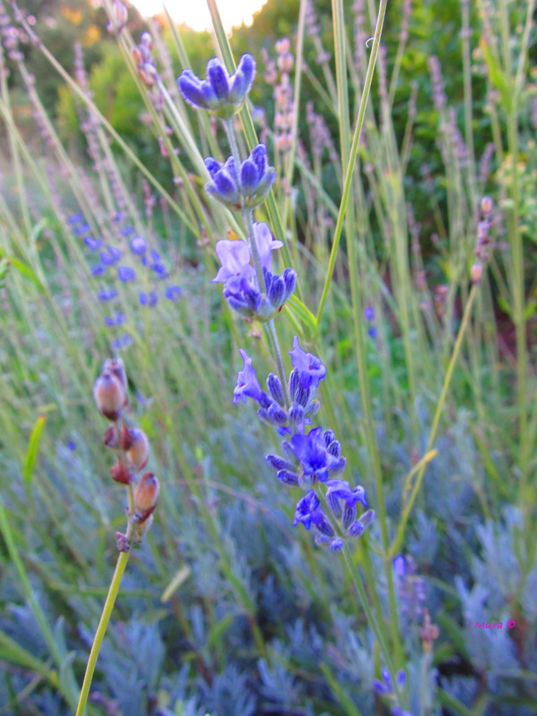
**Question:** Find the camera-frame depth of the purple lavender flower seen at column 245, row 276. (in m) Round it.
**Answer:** 0.10

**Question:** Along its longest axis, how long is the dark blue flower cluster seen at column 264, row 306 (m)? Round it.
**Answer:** 0.08

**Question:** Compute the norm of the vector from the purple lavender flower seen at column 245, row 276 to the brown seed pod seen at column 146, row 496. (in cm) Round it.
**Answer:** 4

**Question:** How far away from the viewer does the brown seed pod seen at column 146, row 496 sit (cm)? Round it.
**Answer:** 9

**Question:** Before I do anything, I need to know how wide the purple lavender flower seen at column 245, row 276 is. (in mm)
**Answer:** 13

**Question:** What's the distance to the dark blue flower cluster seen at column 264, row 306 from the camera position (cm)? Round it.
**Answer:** 10

